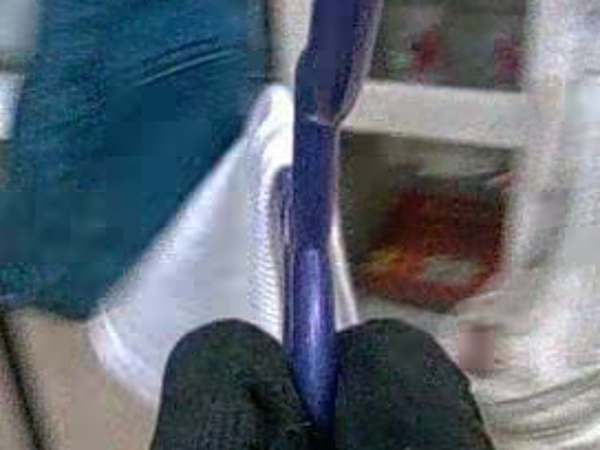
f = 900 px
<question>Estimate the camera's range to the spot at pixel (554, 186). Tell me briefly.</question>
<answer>49.1 cm from the camera.</answer>
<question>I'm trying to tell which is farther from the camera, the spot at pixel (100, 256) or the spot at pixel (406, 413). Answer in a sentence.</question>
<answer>The farther one is the spot at pixel (100, 256).</answer>
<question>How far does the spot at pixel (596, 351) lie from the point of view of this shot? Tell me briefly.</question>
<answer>Approximately 46.5 cm.</answer>
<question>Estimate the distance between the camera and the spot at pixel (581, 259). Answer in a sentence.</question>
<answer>The camera is 48.7 cm from the spot at pixel (581, 259).</answer>
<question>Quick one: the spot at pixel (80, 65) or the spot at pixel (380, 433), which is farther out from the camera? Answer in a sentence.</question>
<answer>The spot at pixel (80, 65) is deeper.</answer>
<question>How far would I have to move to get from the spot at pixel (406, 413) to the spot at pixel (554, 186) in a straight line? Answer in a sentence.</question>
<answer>I get 43.6 cm.</answer>
